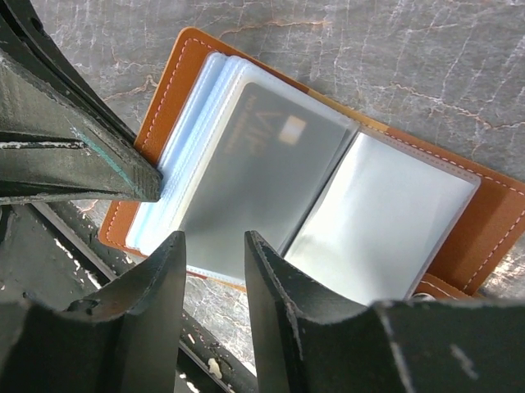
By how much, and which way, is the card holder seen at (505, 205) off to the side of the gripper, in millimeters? right: 105 mm
